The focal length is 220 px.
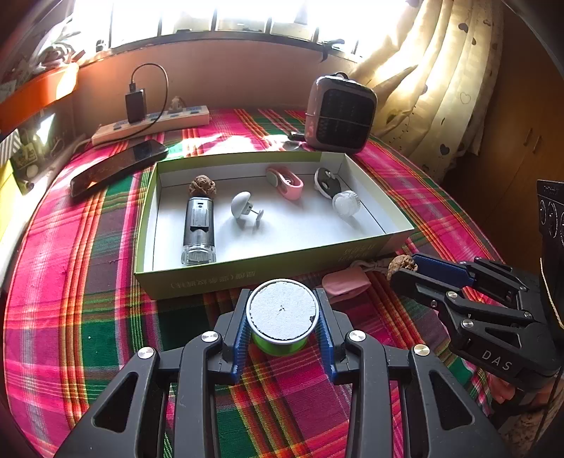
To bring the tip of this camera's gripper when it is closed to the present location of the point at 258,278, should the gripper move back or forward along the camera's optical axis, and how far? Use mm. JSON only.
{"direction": "forward", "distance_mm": 25}

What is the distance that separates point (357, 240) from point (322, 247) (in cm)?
3.2

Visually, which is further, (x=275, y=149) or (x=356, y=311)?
(x=275, y=149)

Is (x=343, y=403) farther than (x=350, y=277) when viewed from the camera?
No

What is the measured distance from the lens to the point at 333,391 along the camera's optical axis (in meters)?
0.117

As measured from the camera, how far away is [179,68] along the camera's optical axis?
0.363m

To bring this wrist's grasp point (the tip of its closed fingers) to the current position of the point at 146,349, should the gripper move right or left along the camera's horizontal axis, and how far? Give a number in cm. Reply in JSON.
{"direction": "left", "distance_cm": 5.3}

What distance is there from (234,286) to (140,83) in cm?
55.9

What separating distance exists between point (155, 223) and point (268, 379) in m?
0.164

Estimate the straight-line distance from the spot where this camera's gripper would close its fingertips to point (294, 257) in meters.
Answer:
0.030

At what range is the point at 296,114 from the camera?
1.656 feet

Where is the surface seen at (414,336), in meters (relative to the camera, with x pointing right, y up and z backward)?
(0.115, -0.084, -0.149)

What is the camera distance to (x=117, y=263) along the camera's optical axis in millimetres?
151

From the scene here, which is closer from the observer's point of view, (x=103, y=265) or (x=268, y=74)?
(x=103, y=265)

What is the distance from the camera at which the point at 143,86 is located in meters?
0.356

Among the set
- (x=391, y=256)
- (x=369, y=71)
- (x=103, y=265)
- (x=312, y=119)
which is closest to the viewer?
(x=103, y=265)

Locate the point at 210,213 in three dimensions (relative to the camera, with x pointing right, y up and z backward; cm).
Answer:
(-6.1, 2.3, -17.9)

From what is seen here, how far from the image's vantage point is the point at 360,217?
23.9 centimetres

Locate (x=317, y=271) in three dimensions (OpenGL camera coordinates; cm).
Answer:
(3.0, -2.7, -18.1)

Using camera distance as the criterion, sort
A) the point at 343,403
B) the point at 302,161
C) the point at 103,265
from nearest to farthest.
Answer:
the point at 343,403
the point at 103,265
the point at 302,161

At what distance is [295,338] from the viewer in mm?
87

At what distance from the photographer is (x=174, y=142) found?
30.5 centimetres

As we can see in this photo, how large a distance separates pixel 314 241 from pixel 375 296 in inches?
3.00

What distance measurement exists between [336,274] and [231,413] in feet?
0.396

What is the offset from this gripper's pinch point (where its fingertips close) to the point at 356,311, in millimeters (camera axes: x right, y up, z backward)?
(60, -24, -31)

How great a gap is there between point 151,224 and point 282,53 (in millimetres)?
546

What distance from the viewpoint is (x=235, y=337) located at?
3.10 inches
